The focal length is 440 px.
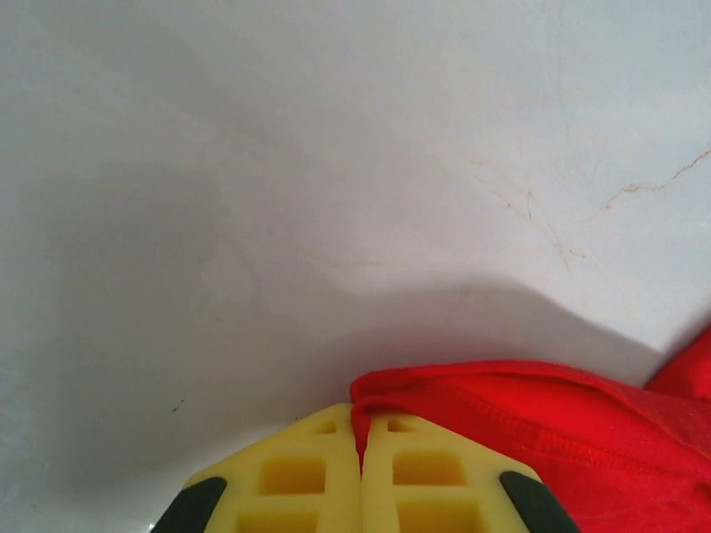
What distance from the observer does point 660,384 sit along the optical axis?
0.527 ft

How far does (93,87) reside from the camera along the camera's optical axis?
7.7 cm

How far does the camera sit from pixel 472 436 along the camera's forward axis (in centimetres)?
12.4

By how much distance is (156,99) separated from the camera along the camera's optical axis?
8.2 cm

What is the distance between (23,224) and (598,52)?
6.08 inches

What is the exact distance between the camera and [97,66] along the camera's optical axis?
0.077 m

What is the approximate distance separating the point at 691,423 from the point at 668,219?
0.074 meters

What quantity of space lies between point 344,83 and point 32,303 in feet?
0.248

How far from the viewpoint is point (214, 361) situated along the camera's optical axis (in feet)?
0.299

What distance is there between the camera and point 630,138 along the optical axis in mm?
142

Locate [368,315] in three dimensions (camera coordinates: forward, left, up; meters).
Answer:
(0.106, -0.003, -0.012)

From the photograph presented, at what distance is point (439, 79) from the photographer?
4.27 inches

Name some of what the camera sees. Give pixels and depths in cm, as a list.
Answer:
- red hem (467, 394): 12.1 cm

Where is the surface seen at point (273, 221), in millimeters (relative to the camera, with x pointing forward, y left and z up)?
(94, 18, 10)

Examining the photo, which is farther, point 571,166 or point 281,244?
point 571,166

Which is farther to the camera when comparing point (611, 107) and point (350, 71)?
point (611, 107)

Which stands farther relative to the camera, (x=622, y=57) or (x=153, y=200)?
(x=622, y=57)

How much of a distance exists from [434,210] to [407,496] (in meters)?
0.071
